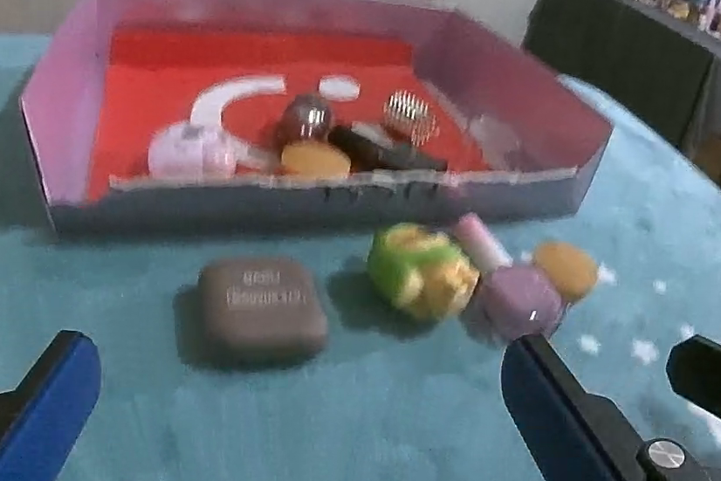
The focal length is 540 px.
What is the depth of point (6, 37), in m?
0.441
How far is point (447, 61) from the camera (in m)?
0.467
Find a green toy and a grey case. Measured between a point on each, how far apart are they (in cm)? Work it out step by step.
Green toy: pixel (421, 271), depth: about 21.3 cm
Grey case: pixel (264, 312), depth: about 19.7 cm
Offset across the image: about 6.4 cm
Depth offset = 21.3 - 19.7 = 1.6 cm
Straight-line distance = sqrt(offset across the image^2 + depth offset^2) = sqrt(6.4^2 + 1.6^2) = 6.6 cm
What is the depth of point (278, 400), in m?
0.186
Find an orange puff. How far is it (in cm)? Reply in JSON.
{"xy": [565, 269], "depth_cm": 24.6}
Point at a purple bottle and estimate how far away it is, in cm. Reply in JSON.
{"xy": [517, 299], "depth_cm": 22.1}
